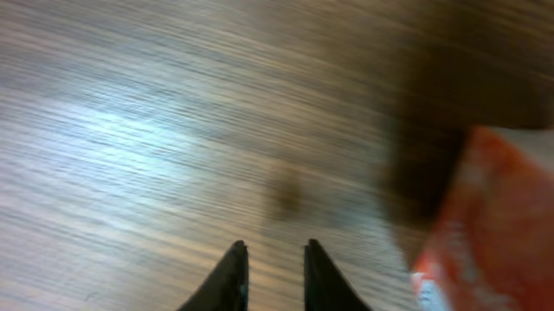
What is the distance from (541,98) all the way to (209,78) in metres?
0.10

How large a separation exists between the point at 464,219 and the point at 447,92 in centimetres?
3.7

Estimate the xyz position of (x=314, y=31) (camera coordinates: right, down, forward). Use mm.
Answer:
(10, -34, 76)

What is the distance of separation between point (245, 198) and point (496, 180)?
0.252 feet

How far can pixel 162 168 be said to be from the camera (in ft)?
0.34

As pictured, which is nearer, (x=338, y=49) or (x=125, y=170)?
(x=338, y=49)

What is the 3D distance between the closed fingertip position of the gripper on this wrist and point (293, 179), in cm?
2.7

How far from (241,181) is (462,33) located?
0.08 meters

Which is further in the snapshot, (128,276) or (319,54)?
(128,276)

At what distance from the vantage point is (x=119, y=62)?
0.09 meters

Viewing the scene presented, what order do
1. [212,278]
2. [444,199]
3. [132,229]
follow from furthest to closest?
1. [132,229]
2. [444,199]
3. [212,278]

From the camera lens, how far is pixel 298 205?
0.344 ft

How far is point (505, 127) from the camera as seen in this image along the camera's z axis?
84 millimetres

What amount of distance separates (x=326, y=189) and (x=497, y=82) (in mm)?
60

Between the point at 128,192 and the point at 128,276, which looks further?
the point at 128,276

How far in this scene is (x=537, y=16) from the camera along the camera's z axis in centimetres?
7.0

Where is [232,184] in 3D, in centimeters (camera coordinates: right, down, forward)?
(-1.6, 1.0, 10.3)

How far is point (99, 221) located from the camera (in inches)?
4.66

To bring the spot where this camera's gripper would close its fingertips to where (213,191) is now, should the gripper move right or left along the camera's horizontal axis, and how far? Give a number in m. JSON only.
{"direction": "left", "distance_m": 0.023}

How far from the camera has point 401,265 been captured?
4.58 inches

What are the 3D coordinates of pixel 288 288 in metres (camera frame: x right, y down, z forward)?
(0.005, 0.062, 0.129)

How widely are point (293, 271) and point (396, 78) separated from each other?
0.293 ft

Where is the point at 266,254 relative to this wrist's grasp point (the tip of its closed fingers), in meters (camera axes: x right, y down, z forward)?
(-0.004, 0.008, 0.024)

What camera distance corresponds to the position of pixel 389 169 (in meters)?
0.10

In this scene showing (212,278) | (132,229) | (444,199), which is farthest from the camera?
(132,229)

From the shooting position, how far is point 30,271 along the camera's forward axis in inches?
5.50

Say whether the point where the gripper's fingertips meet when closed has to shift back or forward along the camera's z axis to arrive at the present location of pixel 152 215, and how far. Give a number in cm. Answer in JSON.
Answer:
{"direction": "forward", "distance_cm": 1.9}
